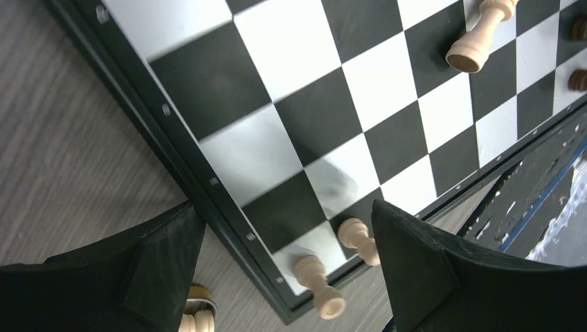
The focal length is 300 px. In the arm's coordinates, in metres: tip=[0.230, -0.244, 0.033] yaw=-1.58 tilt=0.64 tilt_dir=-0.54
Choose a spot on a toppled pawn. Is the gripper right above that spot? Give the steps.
Toppled pawn: at (329, 301)
Where the gripper would land: (279, 194)
Error right in the picture ≈ 0.015 m
Error up in the picture ≈ -0.049 m
Picture right, in the arm's axes = (cos(yaw), sin(yaw)) = (cos(-1.58), sin(-1.58)) = (-0.009, -1.000)
Picture up, in the arm's axes = (-sin(yaw), cos(yaw)) = (1.000, -0.009)
Move = error right × picture right + error up × picture up = 0.015 × (-0.009, -1.000) + (-0.049) × (1.000, -0.009) = (-0.049, -0.015) m
Target = tip + move = (0.230, -0.244) + (-0.049, -0.015) = (0.181, -0.259) m
Distance to move = √((-0.049)² + (-0.015)²) = 0.051 m
Lined up (within 0.02 m)? 0.051 ≥ 0.02, so no
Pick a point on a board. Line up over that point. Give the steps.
Board: at (304, 95)
Where the gripper would land: (279, 194)
Error right in the picture ≈ 0.014 m
Error up in the picture ≈ 0.051 m
Picture right, in the arm's axes = (cos(yaw), sin(yaw)) = (cos(-1.58), sin(-1.58)) = (-0.009, -1.000)
Picture up, in the arm's axes = (-sin(yaw), cos(yaw)) = (1.000, -0.009)
Move = error right × picture right + error up × picture up = 0.014 × (-0.009, -1.000) + 0.051 × (1.000, -0.009) = (0.051, -0.014) m
Target = tip + move = (0.230, -0.244) + (0.051, -0.014) = (0.281, -0.258) m
Distance to move = √(0.051² + (-0.014)²) = 0.053 m
Lined up before the move (within 0.02 m)? 0.053 ≥ 0.02, so no
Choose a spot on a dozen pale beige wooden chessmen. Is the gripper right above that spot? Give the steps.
Dozen pale beige wooden chessmen: at (467, 55)
Where the gripper would land: (279, 194)
Error right in the picture ≈ 0.099 m
Error up in the picture ≈ 0.071 m
Picture right, in the arm's axes = (cos(yaw), sin(yaw)) = (cos(-1.58), sin(-1.58)) = (-0.009, -1.000)
Picture up, in the arm's axes = (-sin(yaw), cos(yaw)) = (1.000, -0.009)
Move = error right × picture right + error up × picture up = 0.099 × (-0.009, -1.000) + 0.071 × (1.000, -0.009) = (0.070, -0.100) m
Target = tip + move = (0.230, -0.244) + (0.070, -0.100) = (0.300, -0.344) m
Distance to move = √(0.070² + (-0.100)²) = 0.122 m
Lined up (within 0.02 m)? 0.122 ≥ 0.02, so no
